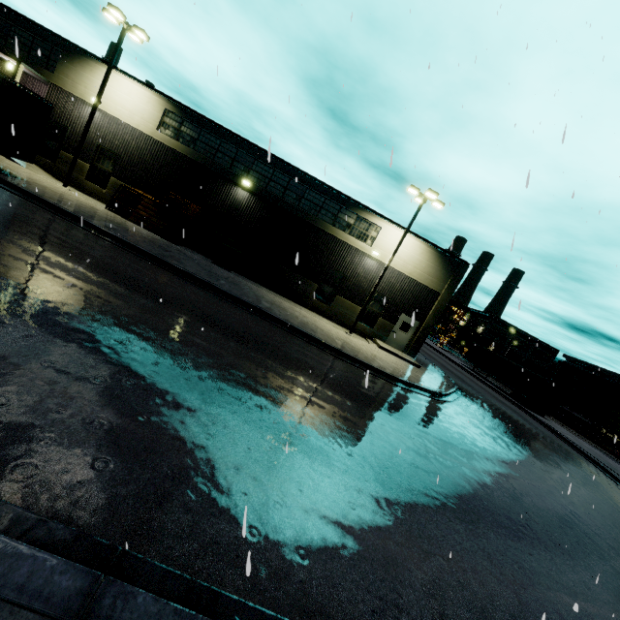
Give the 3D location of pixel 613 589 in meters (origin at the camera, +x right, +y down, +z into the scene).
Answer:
(6.65, 6.12, 6.79)

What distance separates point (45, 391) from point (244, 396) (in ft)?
10.8

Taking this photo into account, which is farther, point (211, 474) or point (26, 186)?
point (26, 186)

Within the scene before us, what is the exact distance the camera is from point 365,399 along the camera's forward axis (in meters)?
10.3

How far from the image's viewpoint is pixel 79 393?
14.1 ft

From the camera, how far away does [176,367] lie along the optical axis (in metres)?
6.20

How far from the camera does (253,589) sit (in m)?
3.08

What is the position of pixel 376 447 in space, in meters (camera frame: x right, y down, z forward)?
(1.59, 3.28, 7.41)

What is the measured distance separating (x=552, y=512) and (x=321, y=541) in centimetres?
927

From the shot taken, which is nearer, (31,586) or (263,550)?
(31,586)

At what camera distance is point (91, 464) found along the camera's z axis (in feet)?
11.3

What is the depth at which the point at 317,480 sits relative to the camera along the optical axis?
5.16 meters

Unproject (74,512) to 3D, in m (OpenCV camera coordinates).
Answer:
(-2.22, 1.91, 2.91)

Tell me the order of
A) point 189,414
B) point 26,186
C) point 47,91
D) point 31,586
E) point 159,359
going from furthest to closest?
point 47,91 > point 26,186 > point 159,359 > point 189,414 > point 31,586

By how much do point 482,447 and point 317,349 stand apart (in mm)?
7465

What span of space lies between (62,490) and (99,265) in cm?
815

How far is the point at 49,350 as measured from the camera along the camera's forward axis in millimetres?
4840

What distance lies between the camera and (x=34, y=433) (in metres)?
3.45

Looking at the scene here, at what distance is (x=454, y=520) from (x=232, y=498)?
188 inches

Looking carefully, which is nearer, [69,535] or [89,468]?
[69,535]

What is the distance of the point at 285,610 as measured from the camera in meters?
3.05

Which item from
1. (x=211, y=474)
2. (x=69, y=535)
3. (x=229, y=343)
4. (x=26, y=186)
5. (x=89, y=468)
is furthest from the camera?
(x=26, y=186)

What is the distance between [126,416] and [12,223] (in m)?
8.85
